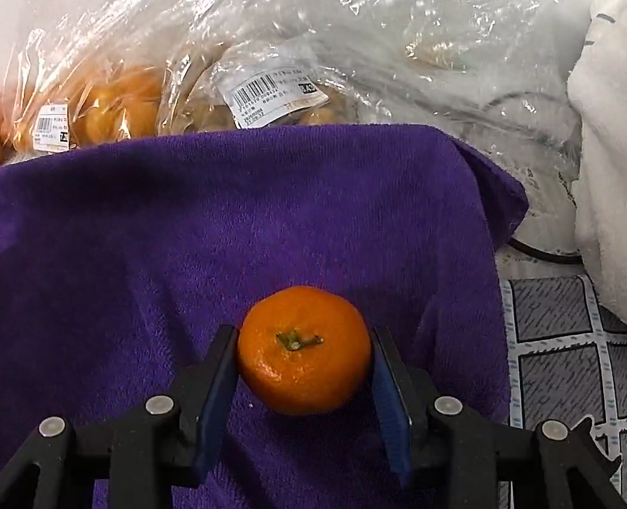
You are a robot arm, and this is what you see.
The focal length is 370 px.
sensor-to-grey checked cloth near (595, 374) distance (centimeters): 11.1
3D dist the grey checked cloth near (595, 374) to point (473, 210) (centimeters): 8.7
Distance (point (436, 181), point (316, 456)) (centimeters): 11.0
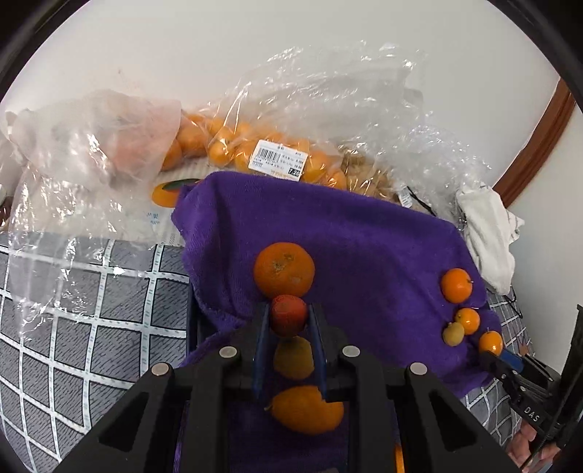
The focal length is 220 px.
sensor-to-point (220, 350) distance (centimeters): 7.7
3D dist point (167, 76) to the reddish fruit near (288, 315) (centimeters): 31.7
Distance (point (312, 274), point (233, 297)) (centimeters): 5.5
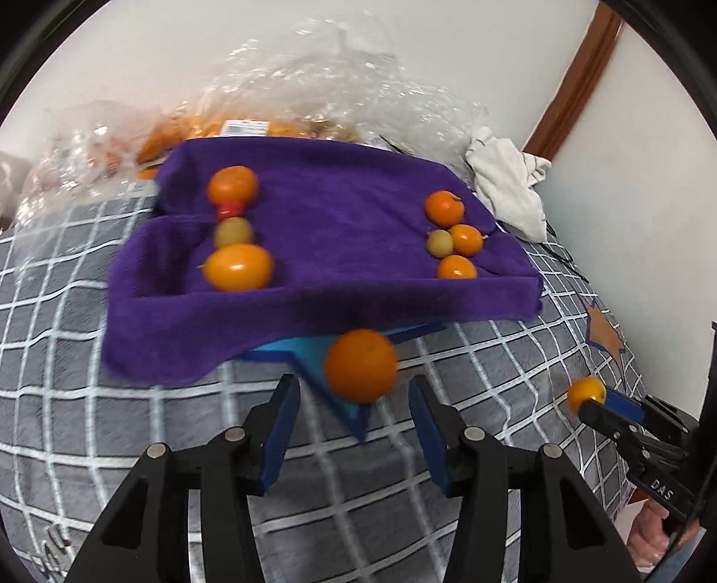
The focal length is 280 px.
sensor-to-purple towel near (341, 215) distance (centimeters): 23.9
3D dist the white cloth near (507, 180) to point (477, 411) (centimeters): 33.7
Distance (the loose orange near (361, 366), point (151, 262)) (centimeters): 13.4
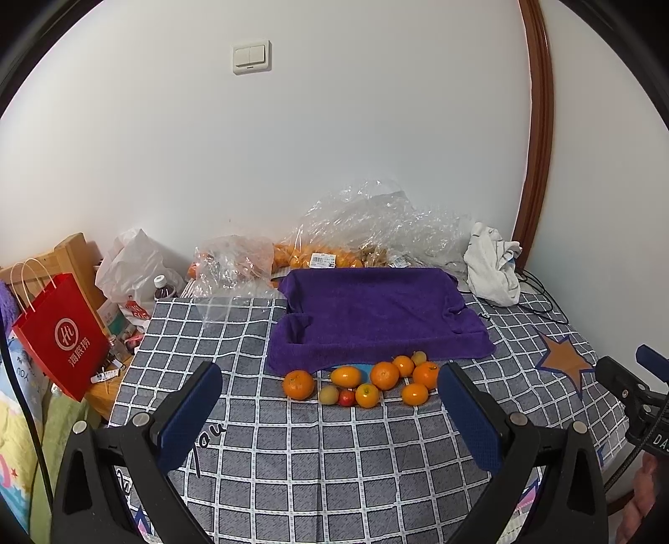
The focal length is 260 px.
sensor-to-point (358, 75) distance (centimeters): 44.3
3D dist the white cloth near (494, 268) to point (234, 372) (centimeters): 54.0
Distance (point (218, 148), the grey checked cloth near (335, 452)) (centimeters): 65.1
